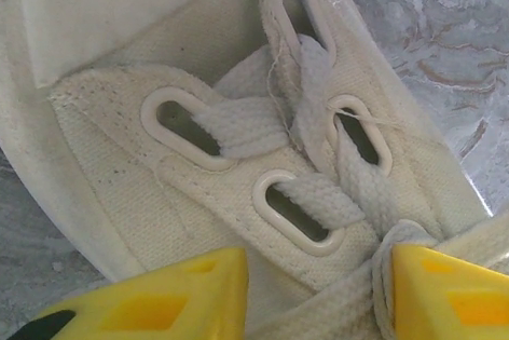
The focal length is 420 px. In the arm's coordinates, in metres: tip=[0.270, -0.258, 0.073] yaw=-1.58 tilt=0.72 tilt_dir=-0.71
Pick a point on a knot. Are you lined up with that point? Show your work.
Knot: at (407, 231)
Where the gripper would land, going straight down: (316, 270)
Offset right in the picture ≈ 0.018 m
Offset up in the picture ≈ 0.008 m
Picture right, in the arm's axes = (cos(yaw), sin(yaw)) = (cos(-1.58), sin(-1.58)) = (-0.009, -1.000)
Picture up, in the arm's axes = (-sin(yaw), cos(yaw)) = (1.000, -0.009)
Move = offset right * picture right + offset up * picture up = 0.018 * (-0.009, -1.000) + 0.008 * (1.000, -0.009) = (0.008, -0.018) m
New position = tip + move = (0.270, -0.258) + (0.008, -0.018) = (0.278, -0.276) m
Distance to move = sqrt(0.008^2 + (-0.018)^2) = 0.01970 m
Lined up (within 0.02 m)? 0.01970 < 0.02, so yes
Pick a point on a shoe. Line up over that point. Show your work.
Shoe: at (189, 93)
Where the gripper would land, going straight down: (316, 270)
Offset right in the picture ≈ -0.026 m
Offset up in the picture ≈ 0.039 m
Picture right, in the arm's axes = (cos(yaw), sin(yaw)) = (cos(-1.58), sin(-1.58)) = (-0.009, -1.000)
Picture up, in the arm's axes = (-sin(yaw), cos(yaw)) = (1.000, -0.009)
Move = offset right * picture right + offset up * picture up = -0.026 * (-0.009, -1.000) + 0.039 * (1.000, -0.009) = (0.039, 0.026) m
New position = tip + move = (0.270, -0.258) + (0.039, 0.026) = (0.309, -0.232) m
Distance to move = sqrt(0.039^2 + 0.026^2) = 0.047 m
Lined up already (within 0.02 m)? 0.047 >= 0.02, so no
